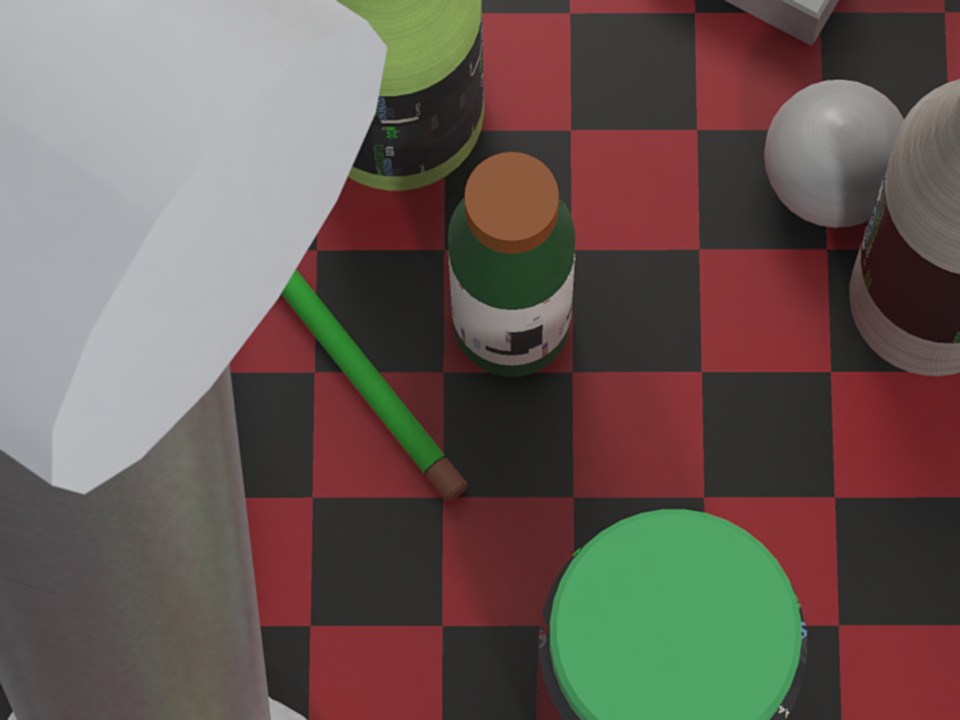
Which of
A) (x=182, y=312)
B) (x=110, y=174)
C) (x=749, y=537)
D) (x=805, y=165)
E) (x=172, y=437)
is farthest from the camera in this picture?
(x=805, y=165)

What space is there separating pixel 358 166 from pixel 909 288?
0.685 ft

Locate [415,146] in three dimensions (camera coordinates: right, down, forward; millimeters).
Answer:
(-23, -75, 1124)

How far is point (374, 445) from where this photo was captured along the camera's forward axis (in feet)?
3.732

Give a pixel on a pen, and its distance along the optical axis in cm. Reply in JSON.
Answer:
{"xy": [373, 388], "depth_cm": 113.3}

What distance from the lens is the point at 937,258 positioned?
1.028m

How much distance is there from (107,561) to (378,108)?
0.488 metres

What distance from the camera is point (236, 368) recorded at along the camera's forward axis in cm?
114.6

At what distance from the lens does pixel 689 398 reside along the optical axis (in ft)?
3.745

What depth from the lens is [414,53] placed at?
1054 millimetres

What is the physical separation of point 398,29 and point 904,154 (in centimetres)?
17.0

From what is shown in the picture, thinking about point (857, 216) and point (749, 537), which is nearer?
point (749, 537)

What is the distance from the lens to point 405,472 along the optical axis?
3.723ft

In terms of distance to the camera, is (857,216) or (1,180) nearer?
(1,180)

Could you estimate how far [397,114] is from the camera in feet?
3.580

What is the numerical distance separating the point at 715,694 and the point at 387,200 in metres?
0.281

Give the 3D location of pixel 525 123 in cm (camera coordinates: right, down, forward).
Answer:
(1.7, -8.7, 117.2)

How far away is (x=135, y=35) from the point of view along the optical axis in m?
0.449
